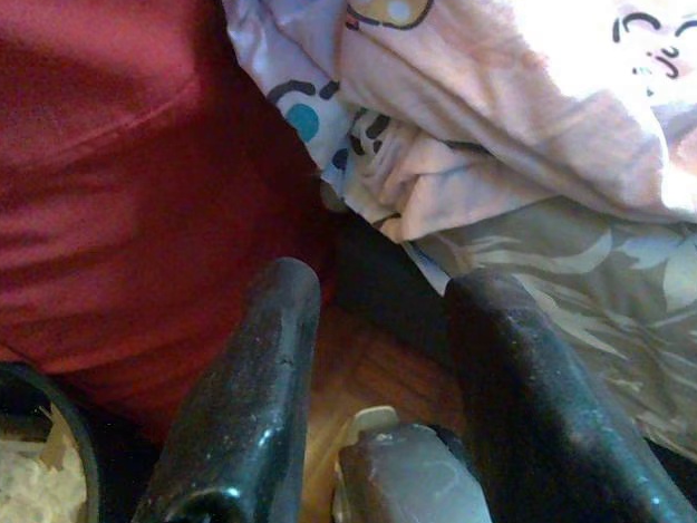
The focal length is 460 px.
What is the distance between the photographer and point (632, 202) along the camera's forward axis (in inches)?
9.98

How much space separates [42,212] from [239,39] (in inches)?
6.76

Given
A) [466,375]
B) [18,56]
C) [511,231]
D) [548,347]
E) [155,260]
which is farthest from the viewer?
[155,260]

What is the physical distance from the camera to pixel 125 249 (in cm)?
35.6

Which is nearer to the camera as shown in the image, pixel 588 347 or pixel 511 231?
pixel 511 231

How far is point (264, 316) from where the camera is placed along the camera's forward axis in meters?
0.074

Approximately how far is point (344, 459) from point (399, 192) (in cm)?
18.8

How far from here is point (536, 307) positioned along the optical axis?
0.080m

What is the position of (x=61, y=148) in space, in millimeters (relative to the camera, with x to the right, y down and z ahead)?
(-165, -65, 254)

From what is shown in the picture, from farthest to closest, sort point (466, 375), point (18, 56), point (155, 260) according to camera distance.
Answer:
point (155, 260), point (18, 56), point (466, 375)

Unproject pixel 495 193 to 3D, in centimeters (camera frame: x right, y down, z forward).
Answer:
(9.9, -4.6, 30.3)

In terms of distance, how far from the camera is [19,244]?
0.280 m

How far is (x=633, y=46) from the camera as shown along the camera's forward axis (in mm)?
330

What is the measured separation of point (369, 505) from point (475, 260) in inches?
9.13

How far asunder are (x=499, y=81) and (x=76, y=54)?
22.2 cm

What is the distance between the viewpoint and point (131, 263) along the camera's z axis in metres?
0.370

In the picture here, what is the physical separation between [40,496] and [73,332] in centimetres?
22.1

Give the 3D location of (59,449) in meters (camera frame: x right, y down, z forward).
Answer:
(-0.310, 0.202, 0.475)

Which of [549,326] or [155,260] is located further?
[155,260]

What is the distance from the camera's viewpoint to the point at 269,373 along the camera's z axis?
2.45 inches

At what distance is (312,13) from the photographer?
0.992ft

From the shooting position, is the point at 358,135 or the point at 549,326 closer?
the point at 549,326

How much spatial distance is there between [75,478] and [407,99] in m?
0.482
